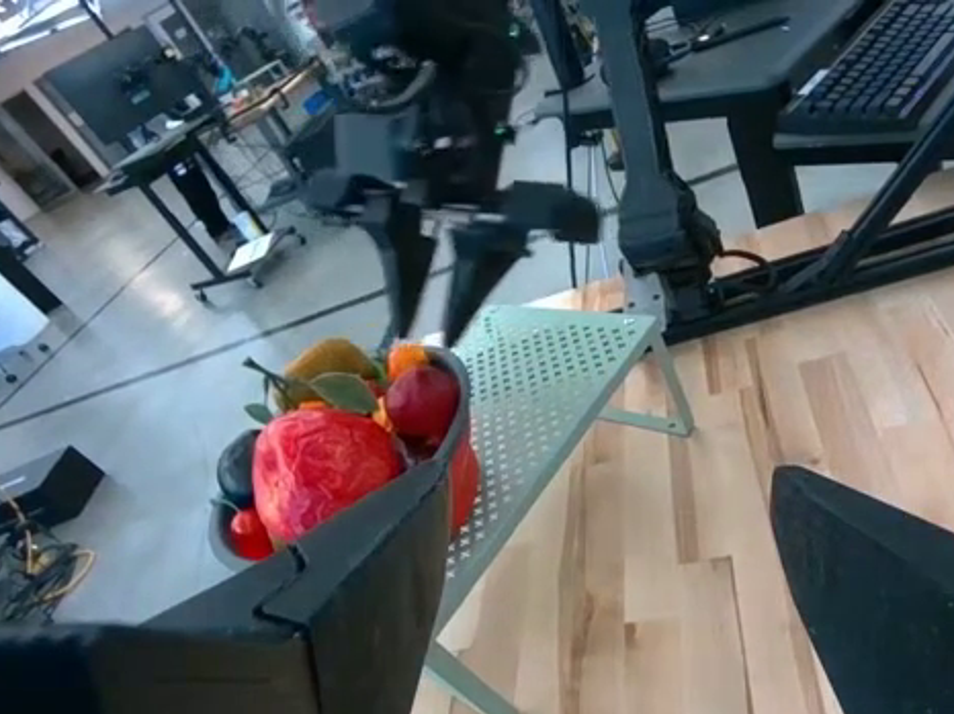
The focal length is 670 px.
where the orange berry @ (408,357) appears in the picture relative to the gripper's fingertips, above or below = above
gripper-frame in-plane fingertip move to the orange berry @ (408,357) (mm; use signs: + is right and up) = [-112, -91]
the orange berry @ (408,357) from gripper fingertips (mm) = 370
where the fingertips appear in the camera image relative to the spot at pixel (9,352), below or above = below
